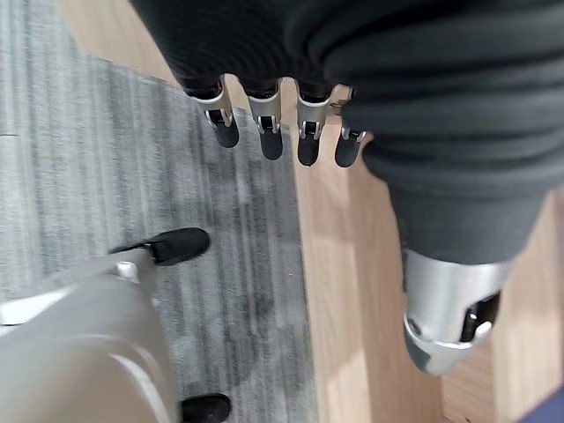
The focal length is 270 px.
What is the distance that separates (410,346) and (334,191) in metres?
0.558

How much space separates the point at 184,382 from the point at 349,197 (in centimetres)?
53.2

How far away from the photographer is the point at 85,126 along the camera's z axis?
1.686ft

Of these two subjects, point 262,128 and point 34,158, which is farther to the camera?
point 34,158

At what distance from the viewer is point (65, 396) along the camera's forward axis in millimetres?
81

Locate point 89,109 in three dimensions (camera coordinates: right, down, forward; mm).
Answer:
(-371, -219, 517)

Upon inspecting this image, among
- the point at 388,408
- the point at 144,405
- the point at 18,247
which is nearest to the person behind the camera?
the point at 144,405

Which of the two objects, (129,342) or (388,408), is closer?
(129,342)

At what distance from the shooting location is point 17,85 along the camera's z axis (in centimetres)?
47.8

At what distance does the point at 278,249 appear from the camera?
2.132ft

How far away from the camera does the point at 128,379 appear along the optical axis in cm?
10.1

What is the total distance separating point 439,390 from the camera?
0.736 metres

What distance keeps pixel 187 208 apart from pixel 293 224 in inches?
9.50

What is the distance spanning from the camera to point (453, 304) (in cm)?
7.3

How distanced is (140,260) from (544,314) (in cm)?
44.4

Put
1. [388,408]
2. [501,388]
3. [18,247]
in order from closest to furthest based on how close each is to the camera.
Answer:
[501,388] → [18,247] → [388,408]

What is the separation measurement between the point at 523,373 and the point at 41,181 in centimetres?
74.2

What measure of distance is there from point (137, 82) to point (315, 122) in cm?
55.5

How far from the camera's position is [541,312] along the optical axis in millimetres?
283

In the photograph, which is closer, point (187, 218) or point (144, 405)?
point (144, 405)

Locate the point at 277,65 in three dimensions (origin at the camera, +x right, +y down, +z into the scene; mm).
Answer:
(-3, -43, 74)

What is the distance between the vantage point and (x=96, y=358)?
0.101 metres

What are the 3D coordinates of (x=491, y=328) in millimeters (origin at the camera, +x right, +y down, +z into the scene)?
(55, 27, 75)
